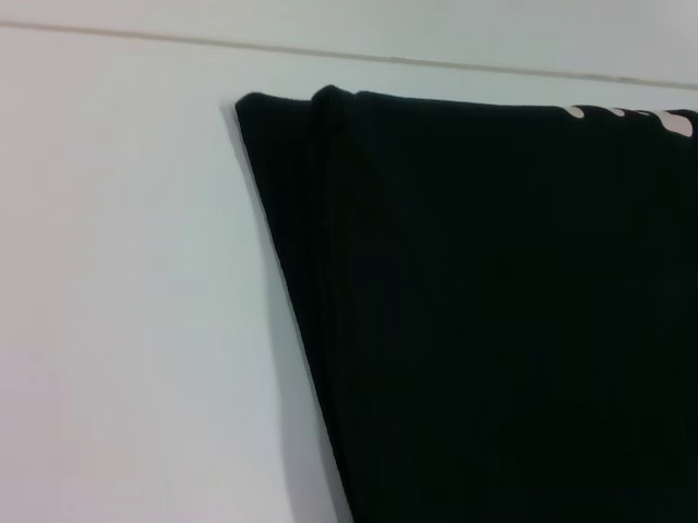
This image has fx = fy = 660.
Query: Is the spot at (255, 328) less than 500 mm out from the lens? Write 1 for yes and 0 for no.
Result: 1
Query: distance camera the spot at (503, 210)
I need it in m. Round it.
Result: 0.28 m
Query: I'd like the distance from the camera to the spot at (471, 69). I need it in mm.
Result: 371 mm
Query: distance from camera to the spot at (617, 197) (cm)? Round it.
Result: 32 cm
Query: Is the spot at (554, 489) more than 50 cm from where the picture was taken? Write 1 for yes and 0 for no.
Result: 0
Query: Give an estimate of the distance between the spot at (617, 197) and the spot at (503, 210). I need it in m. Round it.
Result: 0.07 m
